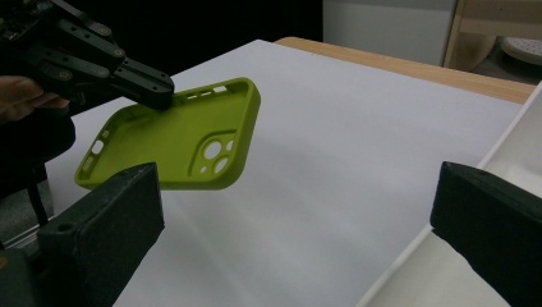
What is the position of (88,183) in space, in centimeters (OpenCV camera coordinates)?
(-13.5, 2.3, 20.5)

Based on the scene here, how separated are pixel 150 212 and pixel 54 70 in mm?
161

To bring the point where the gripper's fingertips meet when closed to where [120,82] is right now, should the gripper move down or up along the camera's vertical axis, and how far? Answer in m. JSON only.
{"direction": "up", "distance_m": 0.057}

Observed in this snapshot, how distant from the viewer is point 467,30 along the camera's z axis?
1258mm

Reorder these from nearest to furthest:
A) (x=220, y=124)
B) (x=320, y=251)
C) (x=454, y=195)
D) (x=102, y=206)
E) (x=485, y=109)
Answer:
(x=102, y=206), (x=454, y=195), (x=220, y=124), (x=320, y=251), (x=485, y=109)

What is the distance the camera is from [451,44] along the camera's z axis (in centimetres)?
131.7

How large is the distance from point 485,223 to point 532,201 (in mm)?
11

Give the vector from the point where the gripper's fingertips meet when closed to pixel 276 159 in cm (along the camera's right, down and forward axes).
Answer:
(-0.1, 0.1, 22.0)

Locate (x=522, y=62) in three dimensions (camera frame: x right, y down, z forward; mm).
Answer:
(1442, -522, 1582)

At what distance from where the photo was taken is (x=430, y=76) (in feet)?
1.513

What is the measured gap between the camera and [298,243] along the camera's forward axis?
0.240 m

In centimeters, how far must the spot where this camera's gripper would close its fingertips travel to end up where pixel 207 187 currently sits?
6.0

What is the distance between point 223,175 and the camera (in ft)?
0.484

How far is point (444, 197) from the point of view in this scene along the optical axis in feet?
0.287

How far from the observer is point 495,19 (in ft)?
3.824

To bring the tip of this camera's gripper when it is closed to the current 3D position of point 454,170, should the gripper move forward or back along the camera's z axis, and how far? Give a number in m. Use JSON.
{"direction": "back", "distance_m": 0.029}

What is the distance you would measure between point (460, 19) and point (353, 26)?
1.837 ft

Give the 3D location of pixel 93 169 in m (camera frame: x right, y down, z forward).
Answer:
(-0.140, 0.013, 0.219)

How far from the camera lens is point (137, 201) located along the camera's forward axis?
76 mm

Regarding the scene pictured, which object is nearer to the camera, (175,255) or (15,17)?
(15,17)

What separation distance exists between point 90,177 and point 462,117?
0.397m

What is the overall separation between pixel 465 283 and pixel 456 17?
1449 millimetres

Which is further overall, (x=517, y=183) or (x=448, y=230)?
(x=517, y=183)

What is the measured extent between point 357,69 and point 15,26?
0.443 meters

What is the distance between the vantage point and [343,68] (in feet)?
1.624

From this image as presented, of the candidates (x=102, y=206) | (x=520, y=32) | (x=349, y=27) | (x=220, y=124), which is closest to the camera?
(x=102, y=206)
